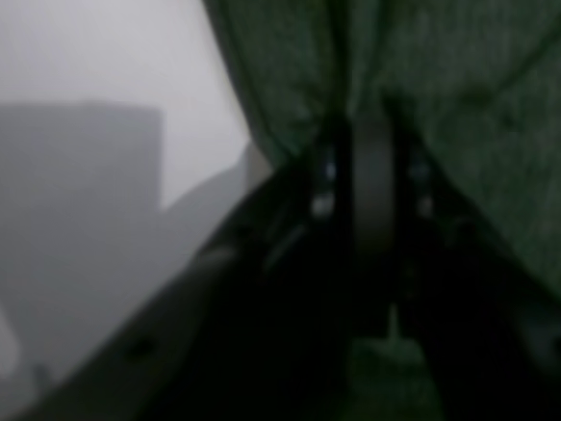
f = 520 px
Measure how far point (484, 237) and point (198, 312) are from each other. Use inches. 1.8
i need the depth for point (360, 210)
Use inches. 4.1
How far do you reckon point (405, 55) is from point (71, 273) (inches)? 3.7
What's the depth to point (405, 55) (inches)? 4.6
Depth reading at point (484, 237) (inches)? 3.2
is point (198, 312) more distant from the lens than point (67, 20)
True or false? false
